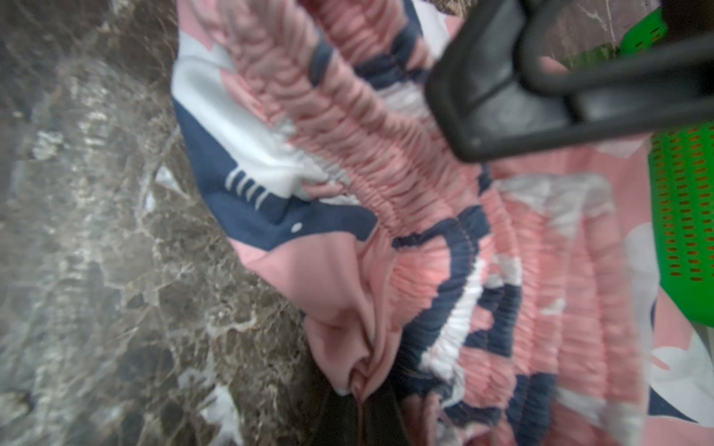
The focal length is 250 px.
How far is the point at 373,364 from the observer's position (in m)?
0.078

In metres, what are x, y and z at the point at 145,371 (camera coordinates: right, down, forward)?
(-0.063, 0.042, 0.075)

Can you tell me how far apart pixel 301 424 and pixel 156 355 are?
5.4cm

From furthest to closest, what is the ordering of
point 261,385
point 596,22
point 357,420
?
point 596,22 > point 261,385 > point 357,420

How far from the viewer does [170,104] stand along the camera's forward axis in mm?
86

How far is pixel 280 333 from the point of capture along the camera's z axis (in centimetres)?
9.3

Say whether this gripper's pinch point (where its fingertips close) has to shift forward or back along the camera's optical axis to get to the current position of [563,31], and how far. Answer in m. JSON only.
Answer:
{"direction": "forward", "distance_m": 0.144}

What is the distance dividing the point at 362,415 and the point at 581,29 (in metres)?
0.387

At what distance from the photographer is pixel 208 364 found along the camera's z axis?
8.2cm

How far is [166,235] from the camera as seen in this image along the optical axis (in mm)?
82

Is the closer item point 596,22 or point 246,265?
point 246,265

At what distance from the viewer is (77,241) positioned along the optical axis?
0.072m

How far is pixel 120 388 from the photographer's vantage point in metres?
0.072

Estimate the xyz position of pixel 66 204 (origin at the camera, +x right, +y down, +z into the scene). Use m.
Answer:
(-0.084, -0.005, 0.072)

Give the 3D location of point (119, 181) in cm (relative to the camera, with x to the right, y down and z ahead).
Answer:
(-7.4, -1.2, 7.8)

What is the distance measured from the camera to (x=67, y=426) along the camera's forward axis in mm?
67

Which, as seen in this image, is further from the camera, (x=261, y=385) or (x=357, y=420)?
(x=261, y=385)

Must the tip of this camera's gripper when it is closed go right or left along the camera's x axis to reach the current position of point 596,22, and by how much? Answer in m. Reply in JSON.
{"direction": "right", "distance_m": 0.273}

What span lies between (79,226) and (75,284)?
1.5cm

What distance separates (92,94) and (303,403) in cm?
11.9

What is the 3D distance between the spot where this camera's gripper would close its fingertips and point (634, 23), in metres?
0.568

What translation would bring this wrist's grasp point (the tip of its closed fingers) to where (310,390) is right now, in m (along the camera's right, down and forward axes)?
(-0.018, 0.009, 0.000)

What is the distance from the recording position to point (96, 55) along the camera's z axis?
7.9 cm

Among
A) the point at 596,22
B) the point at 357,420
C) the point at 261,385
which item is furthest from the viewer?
the point at 596,22

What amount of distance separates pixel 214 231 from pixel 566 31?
1.132ft
